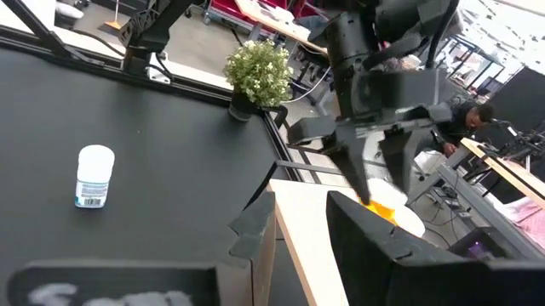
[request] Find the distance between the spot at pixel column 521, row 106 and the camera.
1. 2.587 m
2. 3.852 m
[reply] 1
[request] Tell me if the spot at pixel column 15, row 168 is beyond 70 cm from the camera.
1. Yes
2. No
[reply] 2
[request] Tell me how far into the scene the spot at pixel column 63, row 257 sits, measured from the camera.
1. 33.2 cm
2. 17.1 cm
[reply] 1
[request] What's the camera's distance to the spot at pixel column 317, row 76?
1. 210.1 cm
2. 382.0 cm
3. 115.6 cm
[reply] 2
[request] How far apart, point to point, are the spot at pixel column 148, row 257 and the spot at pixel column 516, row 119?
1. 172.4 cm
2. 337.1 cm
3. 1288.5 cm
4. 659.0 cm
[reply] 2
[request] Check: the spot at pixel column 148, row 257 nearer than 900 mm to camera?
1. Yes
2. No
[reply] 1
